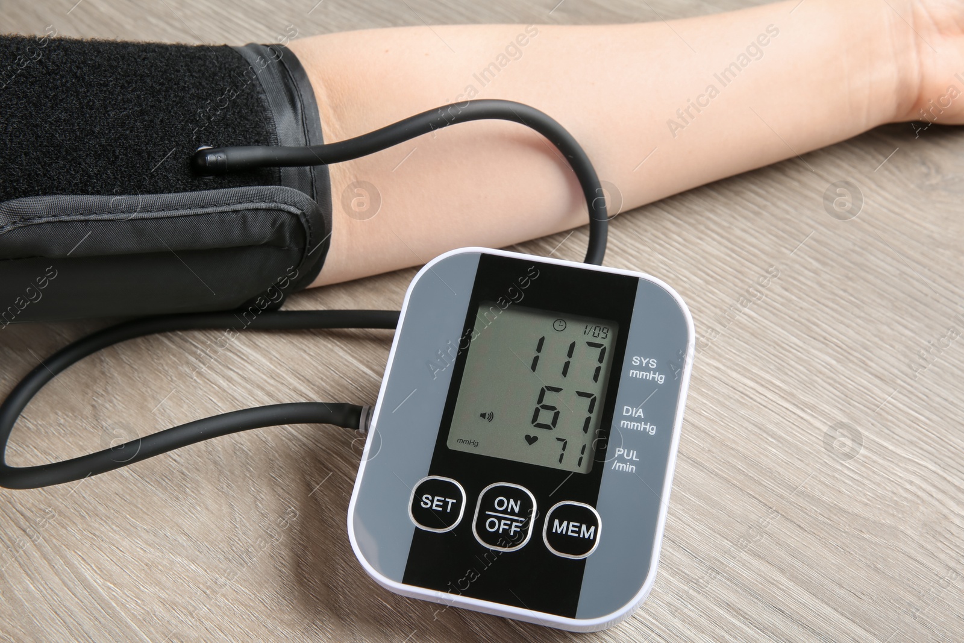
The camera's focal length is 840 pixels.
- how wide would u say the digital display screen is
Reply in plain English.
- Looks like 5.1 cm.
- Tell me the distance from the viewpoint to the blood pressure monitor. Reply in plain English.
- I'd say 28.5 cm.
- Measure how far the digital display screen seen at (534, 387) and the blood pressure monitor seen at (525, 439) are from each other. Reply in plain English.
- ~1.8 cm
